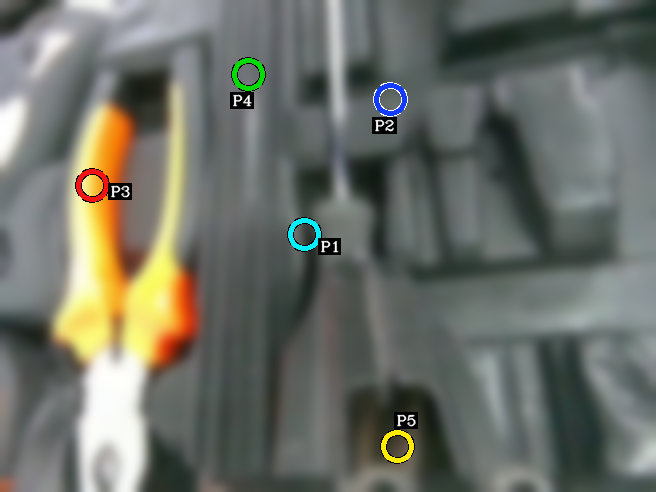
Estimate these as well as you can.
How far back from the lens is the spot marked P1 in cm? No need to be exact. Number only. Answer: 11
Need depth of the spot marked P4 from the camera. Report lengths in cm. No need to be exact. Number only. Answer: 13
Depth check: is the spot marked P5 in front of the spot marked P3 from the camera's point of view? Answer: Yes.
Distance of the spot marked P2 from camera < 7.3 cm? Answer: No.
